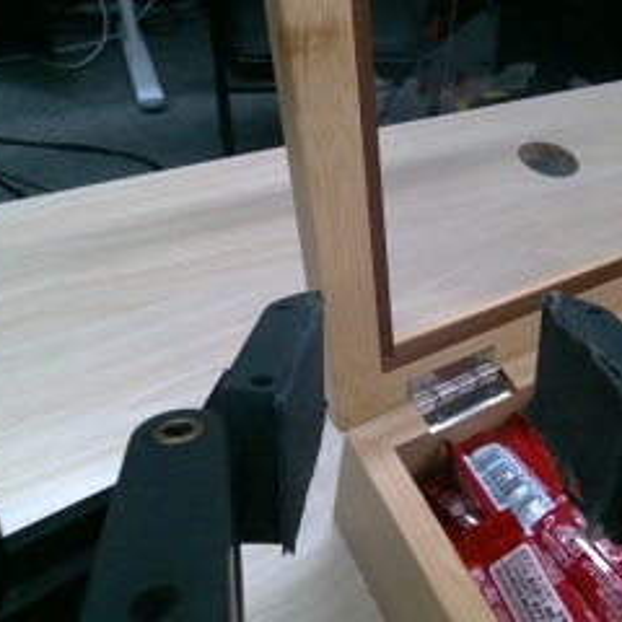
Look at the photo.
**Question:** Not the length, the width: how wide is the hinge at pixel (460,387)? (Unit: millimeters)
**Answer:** ~19 mm

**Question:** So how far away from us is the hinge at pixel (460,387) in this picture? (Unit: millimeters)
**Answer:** ~206 mm

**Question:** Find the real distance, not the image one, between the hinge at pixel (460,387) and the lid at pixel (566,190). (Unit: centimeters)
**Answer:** ~8.4 cm

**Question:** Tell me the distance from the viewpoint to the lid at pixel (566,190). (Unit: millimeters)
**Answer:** ~210 mm

